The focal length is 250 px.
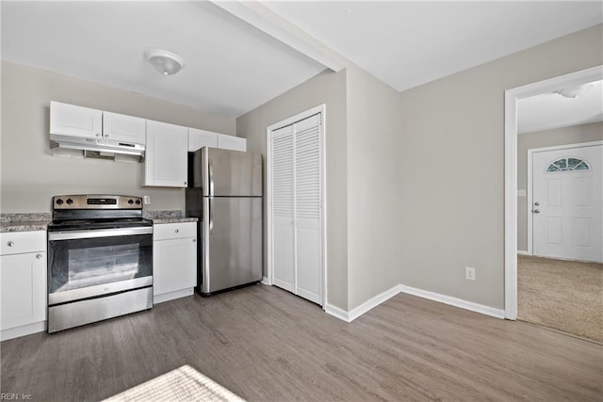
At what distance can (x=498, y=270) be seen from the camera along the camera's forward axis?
245cm

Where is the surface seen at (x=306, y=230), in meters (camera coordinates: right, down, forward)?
(0.06, 0.33, 2.90)

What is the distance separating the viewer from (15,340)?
6.68 feet

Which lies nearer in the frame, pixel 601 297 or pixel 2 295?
pixel 2 295

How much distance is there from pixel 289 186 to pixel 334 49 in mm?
1514

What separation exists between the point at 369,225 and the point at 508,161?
1411 millimetres

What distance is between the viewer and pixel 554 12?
1866mm

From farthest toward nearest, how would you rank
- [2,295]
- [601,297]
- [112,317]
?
[601,297] → [112,317] → [2,295]

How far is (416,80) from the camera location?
293cm

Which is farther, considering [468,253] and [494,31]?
[468,253]

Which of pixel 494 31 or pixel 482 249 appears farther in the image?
pixel 482 249

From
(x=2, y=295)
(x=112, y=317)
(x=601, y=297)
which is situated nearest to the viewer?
(x=2, y=295)

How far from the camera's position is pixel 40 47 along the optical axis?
229 cm

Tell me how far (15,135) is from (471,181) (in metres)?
4.63

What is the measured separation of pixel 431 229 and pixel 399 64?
1.83 meters

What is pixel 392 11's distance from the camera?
1.87 metres

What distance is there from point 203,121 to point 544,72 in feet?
12.8

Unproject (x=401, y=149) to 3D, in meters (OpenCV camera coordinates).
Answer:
(1.26, -0.65, 3.21)

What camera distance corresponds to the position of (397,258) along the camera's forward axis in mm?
3150

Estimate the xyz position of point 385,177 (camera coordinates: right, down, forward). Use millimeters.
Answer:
(988, -276, 2984)

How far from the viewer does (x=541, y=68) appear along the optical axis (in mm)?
2234

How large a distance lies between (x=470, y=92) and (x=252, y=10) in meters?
2.27

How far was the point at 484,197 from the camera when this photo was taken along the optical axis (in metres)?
2.55
